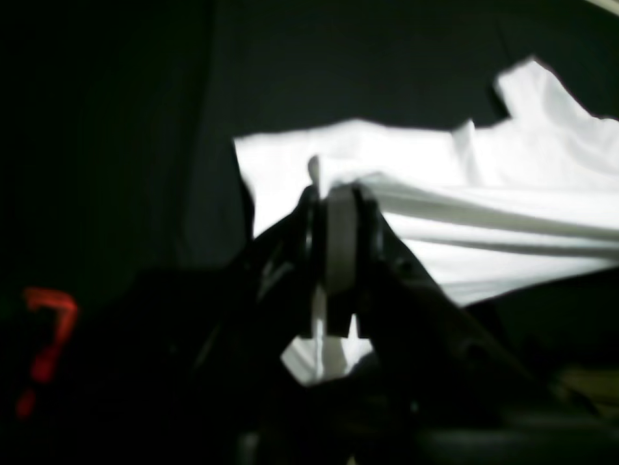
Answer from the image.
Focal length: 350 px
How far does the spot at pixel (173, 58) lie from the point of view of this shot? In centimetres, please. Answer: Approx. 38.8 centimetres.
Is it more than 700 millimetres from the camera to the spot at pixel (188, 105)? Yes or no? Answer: No.
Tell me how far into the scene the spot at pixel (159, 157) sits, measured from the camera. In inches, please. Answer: Approx. 13.3 inches.
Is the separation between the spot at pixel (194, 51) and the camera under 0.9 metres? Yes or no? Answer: Yes.
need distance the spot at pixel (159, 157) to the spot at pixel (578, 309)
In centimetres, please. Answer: Approx. 49.2 centimetres.
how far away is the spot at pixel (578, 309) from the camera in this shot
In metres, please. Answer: Approx. 0.399 metres.
